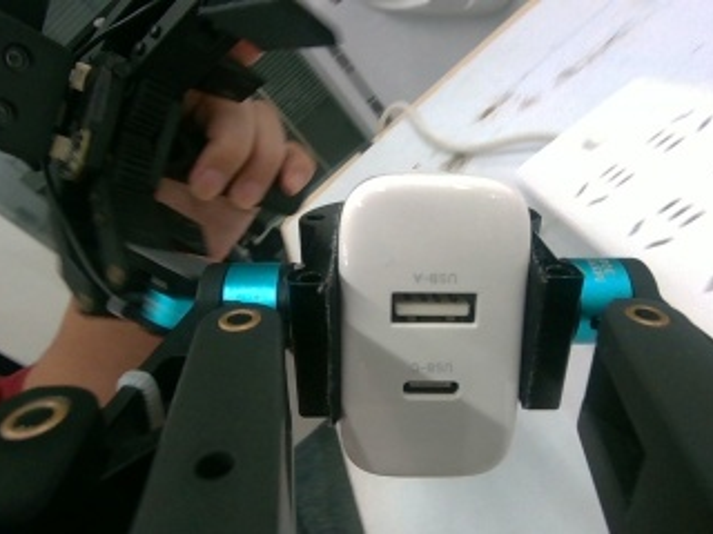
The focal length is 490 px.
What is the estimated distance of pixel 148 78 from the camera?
0.176 meters

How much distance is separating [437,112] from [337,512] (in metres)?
0.392

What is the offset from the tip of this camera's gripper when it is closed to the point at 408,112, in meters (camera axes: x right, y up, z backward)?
(0.046, 0.180, -0.429)

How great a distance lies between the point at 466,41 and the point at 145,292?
1.393m

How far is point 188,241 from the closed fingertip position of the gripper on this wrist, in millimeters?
97

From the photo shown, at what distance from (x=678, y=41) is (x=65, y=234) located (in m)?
0.367

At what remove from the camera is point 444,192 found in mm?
85

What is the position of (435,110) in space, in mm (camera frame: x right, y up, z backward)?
(83, 163, -500)

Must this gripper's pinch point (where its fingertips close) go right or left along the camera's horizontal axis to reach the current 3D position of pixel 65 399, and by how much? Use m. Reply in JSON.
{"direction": "left", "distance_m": 0.049}

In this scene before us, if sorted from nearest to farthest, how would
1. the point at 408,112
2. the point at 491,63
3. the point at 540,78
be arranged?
1. the point at 540,78
2. the point at 491,63
3. the point at 408,112

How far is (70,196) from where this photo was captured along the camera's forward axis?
18.1cm

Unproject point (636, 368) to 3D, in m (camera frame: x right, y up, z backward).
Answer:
(0.037, -0.013, -0.063)

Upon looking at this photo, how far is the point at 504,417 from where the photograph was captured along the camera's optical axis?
0.094 metres

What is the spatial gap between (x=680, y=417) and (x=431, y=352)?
0.045m

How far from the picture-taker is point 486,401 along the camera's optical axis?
94 millimetres

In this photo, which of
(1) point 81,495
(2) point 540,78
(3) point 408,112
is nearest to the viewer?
(1) point 81,495

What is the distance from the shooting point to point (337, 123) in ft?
4.922

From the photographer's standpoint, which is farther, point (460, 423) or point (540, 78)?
point (540, 78)

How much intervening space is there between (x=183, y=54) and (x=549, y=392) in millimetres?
158

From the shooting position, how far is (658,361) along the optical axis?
0.063 metres

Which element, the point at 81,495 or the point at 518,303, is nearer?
the point at 81,495

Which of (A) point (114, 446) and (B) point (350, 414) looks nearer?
(A) point (114, 446)

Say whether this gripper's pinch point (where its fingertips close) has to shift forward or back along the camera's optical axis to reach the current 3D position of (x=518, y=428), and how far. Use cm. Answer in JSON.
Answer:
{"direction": "forward", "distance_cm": 8.6}

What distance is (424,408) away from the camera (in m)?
0.095

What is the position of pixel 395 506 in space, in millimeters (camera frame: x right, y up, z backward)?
(18, -106, -213)

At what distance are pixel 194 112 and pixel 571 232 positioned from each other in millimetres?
173

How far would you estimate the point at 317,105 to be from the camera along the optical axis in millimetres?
1466
